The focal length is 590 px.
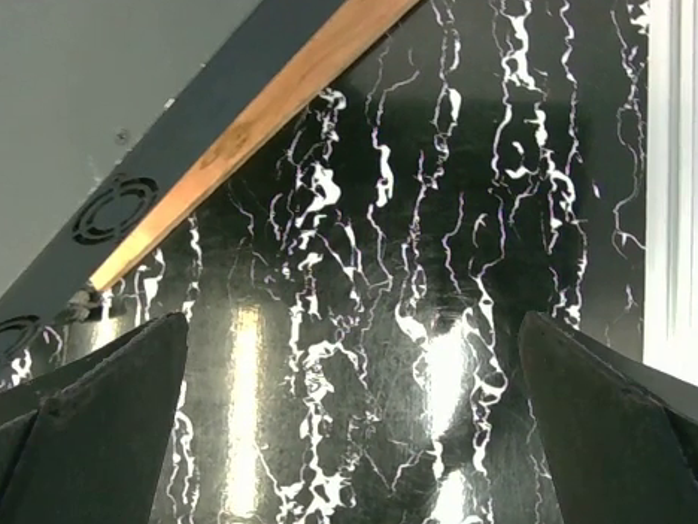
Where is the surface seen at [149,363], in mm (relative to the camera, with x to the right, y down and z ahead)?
(-42, 21, 124)

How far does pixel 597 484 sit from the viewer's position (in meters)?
0.103

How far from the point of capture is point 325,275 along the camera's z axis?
0.504 metres

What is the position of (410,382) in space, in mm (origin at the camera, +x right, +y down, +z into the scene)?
(51, 99, 482)

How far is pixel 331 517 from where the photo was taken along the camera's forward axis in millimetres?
494

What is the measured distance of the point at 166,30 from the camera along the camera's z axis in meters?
0.195

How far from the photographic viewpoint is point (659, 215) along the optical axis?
442 mm

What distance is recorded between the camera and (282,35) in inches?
8.17

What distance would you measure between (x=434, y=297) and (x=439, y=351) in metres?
0.044

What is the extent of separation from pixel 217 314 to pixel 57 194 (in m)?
0.326

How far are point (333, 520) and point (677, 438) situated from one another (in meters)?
0.463

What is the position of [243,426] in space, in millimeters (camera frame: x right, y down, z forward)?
(-92, 144, 517)

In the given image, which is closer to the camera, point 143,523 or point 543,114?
point 143,523

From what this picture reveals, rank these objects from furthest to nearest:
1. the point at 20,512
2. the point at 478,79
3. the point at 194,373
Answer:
the point at 194,373 > the point at 478,79 > the point at 20,512

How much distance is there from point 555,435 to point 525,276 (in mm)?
352

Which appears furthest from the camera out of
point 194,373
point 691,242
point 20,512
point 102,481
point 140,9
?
point 194,373

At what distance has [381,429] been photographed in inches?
19.16

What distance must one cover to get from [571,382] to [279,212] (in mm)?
421

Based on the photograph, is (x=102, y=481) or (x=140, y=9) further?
(x=140, y=9)

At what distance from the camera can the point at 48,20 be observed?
0.684 ft

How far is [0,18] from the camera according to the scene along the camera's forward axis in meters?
0.214

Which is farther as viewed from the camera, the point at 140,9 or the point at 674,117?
the point at 674,117

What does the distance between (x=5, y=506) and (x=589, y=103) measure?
1.557ft
